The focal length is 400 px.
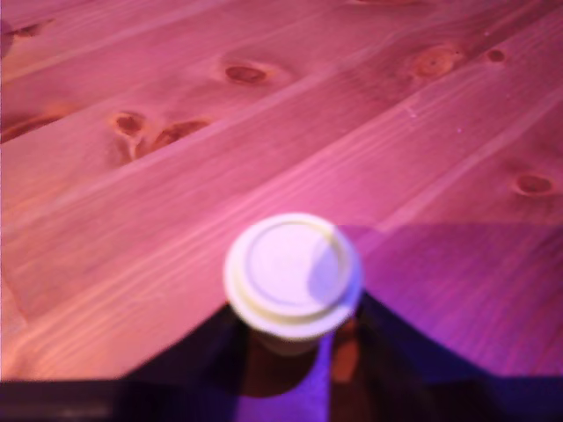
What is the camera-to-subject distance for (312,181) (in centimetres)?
18.6

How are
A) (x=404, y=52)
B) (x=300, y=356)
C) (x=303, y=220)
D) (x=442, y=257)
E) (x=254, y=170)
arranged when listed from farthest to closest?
(x=404, y=52) > (x=254, y=170) > (x=442, y=257) > (x=300, y=356) > (x=303, y=220)

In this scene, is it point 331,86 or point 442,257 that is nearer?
point 442,257

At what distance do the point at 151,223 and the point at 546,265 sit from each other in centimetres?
16.5

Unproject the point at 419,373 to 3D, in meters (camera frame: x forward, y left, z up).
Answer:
(0.077, -0.026, -0.031)

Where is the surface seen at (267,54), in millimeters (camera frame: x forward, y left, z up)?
(248, 10, 100)

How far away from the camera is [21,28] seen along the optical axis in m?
0.257

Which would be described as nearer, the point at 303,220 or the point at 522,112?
the point at 303,220

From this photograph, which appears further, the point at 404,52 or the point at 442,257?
the point at 404,52

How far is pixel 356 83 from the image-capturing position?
0.234 metres

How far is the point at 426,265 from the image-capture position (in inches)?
6.34

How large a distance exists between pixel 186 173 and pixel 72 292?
0.228ft

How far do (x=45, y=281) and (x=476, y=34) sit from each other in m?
0.291

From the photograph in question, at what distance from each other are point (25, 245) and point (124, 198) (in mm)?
42

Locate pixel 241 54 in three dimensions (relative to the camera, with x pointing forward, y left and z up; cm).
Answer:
(24.7, 2.6, 9.9)

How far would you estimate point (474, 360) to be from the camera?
0.457ft

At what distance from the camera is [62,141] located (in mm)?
197

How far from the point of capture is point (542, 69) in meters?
0.248

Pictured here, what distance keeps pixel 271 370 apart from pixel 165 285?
2.03 inches

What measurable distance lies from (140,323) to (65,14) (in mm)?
236

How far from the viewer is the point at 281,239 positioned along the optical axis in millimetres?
112

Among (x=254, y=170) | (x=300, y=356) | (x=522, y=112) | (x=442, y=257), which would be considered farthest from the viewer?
(x=522, y=112)

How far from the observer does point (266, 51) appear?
250 millimetres
